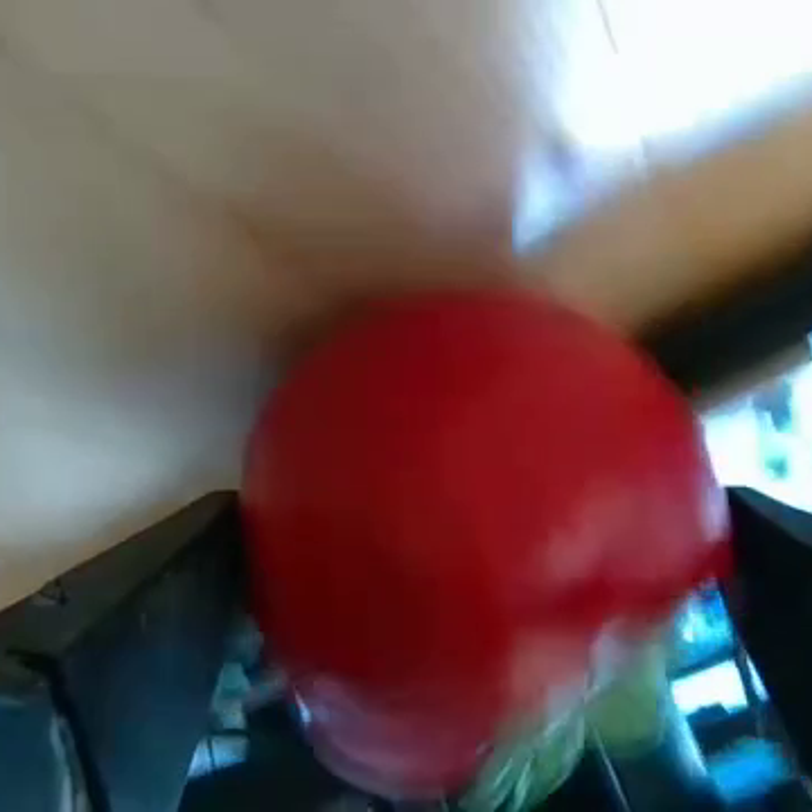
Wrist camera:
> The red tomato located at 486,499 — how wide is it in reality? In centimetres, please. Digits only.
6.3
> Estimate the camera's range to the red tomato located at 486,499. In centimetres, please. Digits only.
8.3
